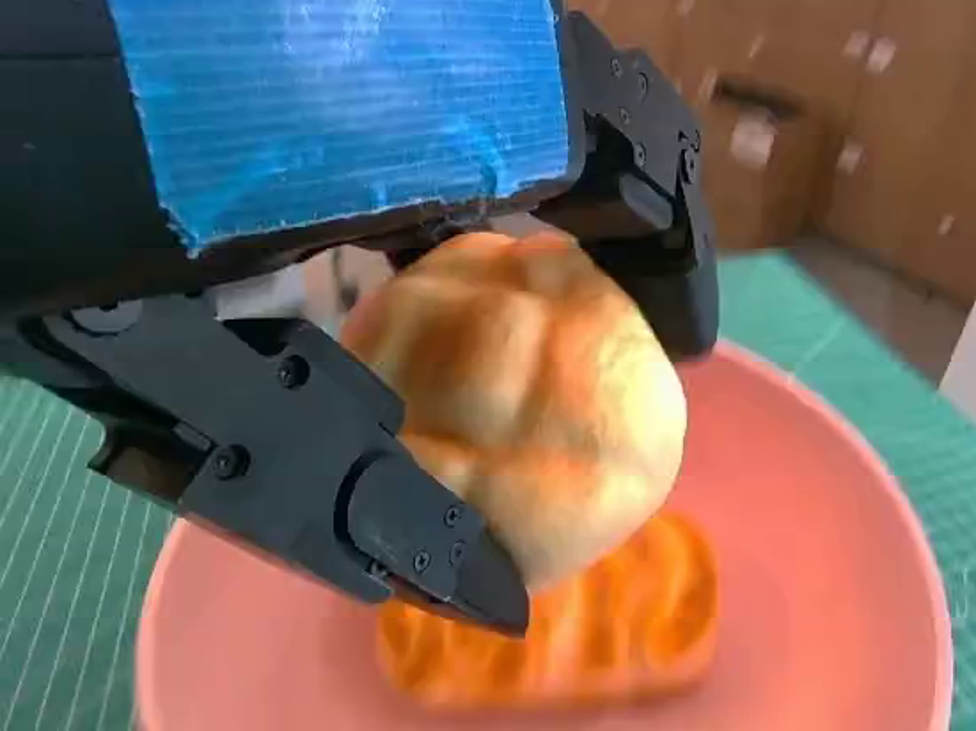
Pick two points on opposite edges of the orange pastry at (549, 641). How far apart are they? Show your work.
Physical size ≈ 9.7 cm
Opposite edges: (402, 692), (718, 584)
Size in the image = √((718 − 402)² + (692 − 584)²) = 334 px
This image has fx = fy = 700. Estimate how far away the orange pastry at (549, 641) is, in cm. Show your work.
Distance = focal length × physical size ÷ size in the image = 700 × 9.7 ÷ 334 = 20.3 cm
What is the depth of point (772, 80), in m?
1.83
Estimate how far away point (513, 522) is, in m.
0.11
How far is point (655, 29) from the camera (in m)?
2.12
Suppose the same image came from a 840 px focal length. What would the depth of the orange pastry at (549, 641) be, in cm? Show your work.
Distance = focal length × physical size ÷ size in the image = 840 × 9.7 ÷ 334 = 24.4 cm
